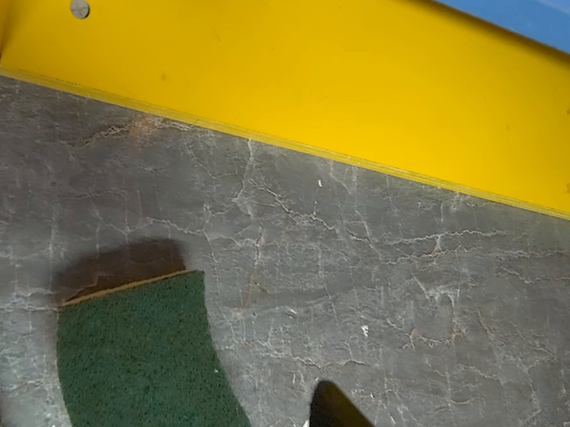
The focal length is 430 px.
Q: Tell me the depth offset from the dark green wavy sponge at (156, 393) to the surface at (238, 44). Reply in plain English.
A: The distance from the camera to the surface at (238, 44) exceeds that to the dark green wavy sponge at (156, 393) by 45 mm.
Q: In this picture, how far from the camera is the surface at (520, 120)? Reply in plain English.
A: From the lens, the surface at (520, 120) is about 343 mm away.
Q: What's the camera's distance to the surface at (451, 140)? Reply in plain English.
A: By my estimate, the surface at (451, 140) is 307 mm from the camera.
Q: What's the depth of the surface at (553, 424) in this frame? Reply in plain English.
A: The camera is separated from the surface at (553, 424) by 350 mm.
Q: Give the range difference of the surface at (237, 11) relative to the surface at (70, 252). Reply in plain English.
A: Along the viewing axis, the surface at (237, 11) lies beyond the surface at (70, 252) by 42 mm.
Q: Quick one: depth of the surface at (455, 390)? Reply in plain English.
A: The distance from the camera to the surface at (455, 390) is 307 mm.
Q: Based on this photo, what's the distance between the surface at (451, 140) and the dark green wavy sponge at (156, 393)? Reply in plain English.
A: The Euclidean distance from the surface at (451, 140) to the dark green wavy sponge at (156, 393) measures 227 mm.
